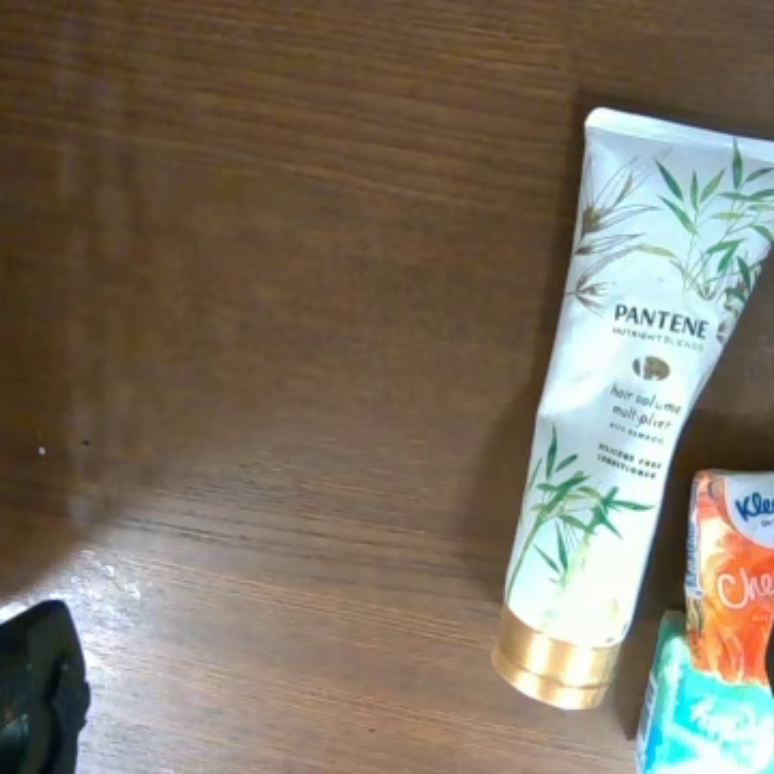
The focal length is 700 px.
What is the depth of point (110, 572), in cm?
32.7
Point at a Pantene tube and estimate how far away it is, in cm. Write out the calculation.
Position in the image: (689, 190)
Opposite edges: (589, 705), (701, 129)
Size in the image = √((701 − 589)² + (705 − 129)²) = 587 px
Physical size ≈ 21.2 cm
Depth = focal length × physical size / size in the image = 700 × 21.2 / 587 = 25.3 cm
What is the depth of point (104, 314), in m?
0.295
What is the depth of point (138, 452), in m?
0.309
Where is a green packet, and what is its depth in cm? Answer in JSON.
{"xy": [712, 723], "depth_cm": 27.2}
